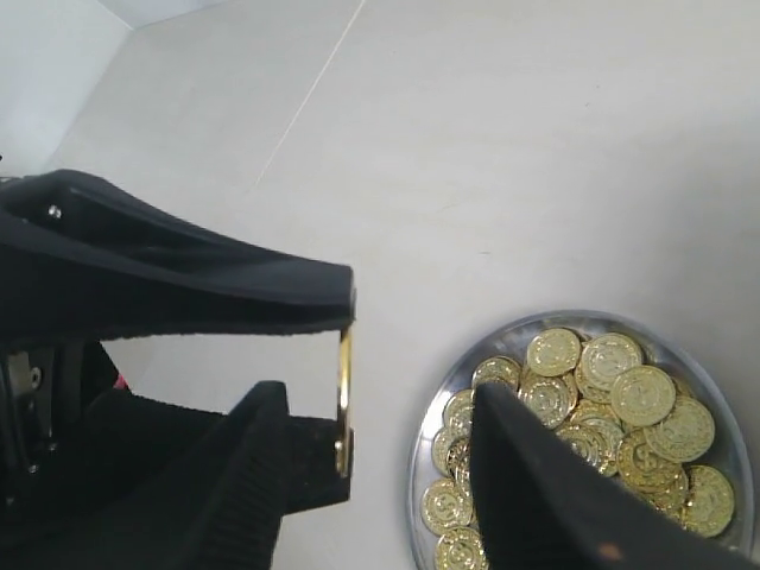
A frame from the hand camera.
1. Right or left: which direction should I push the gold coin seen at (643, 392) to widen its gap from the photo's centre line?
right
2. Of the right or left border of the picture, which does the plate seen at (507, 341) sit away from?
left
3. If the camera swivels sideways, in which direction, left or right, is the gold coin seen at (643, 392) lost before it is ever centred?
left
